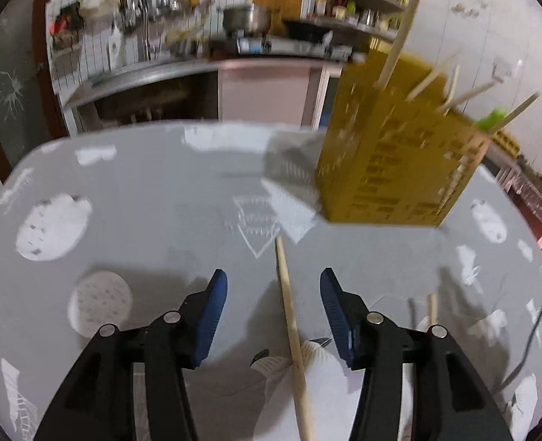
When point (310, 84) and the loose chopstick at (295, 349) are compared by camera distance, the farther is point (310, 84).
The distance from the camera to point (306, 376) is 11.8 centimeters.
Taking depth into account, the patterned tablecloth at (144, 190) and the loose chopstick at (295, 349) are 20.0 centimeters apart.
